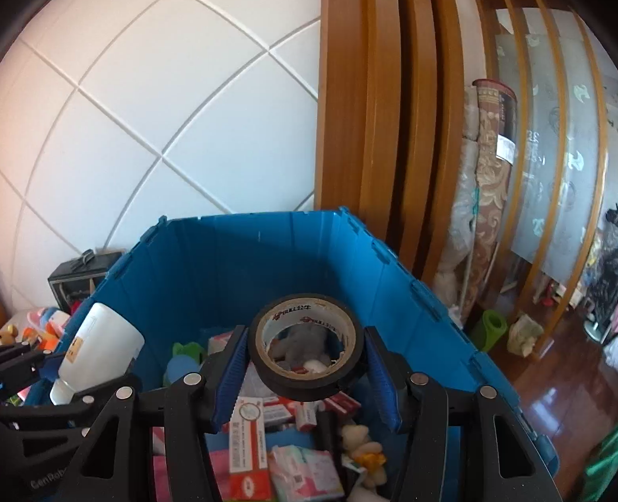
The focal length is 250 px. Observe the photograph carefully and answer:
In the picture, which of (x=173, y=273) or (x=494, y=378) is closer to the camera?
(x=494, y=378)

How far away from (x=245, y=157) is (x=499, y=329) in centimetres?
117.7

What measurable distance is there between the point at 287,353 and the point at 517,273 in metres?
2.68

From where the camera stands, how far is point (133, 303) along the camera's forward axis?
278 millimetres

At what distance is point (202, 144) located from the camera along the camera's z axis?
0.57 meters

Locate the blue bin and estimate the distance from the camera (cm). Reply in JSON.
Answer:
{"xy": [240, 257], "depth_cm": 51.8}

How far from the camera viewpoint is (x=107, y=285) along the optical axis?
0.743ft

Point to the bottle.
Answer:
[98, 348]

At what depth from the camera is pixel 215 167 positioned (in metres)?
0.61

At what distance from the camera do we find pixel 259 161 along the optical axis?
0.64m

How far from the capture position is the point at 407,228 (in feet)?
2.34

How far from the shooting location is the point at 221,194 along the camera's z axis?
646mm

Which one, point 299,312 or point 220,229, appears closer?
point 299,312

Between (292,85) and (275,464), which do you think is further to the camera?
(292,85)

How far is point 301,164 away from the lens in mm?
682

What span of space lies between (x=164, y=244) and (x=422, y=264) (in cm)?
79.5

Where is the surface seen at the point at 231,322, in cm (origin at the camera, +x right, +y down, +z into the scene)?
(-19.4, 17.7, 57.4)

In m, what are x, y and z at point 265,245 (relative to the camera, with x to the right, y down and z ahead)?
(-0.092, -0.013, 0.519)

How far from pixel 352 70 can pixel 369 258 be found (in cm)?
49.4
